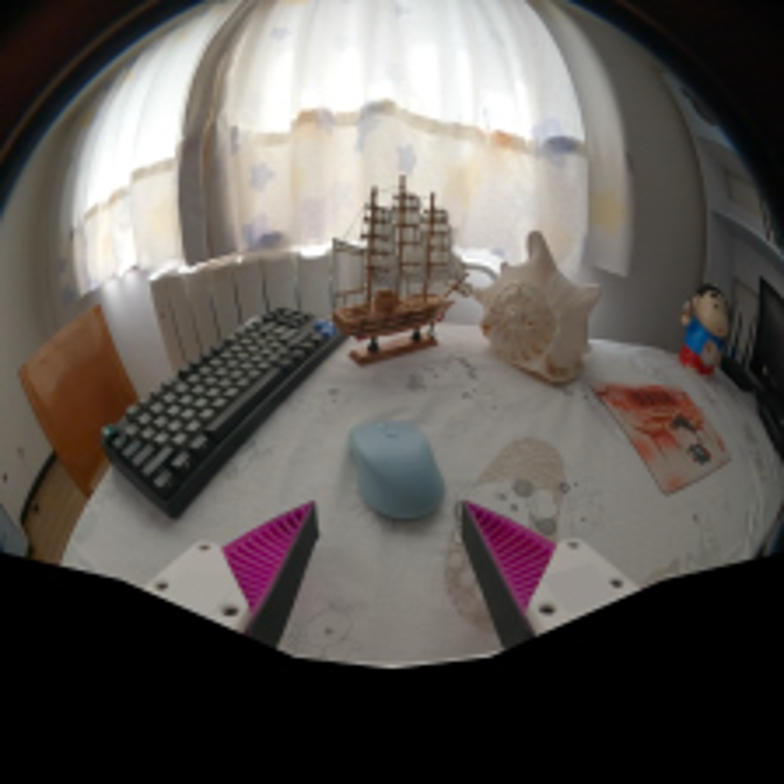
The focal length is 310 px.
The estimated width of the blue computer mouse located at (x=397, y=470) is 5.8 centimetres.
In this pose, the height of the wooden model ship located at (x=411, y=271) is 19.6 centimetres.
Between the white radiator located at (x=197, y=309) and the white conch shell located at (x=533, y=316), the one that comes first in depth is the white conch shell.
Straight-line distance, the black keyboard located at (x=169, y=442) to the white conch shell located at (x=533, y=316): 43.0 centimetres.
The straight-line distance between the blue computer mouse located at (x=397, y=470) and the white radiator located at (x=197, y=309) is 76.2 centimetres.
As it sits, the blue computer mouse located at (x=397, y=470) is 3.5 centimetres tall.
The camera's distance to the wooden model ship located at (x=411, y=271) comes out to 36.1 centimetres.
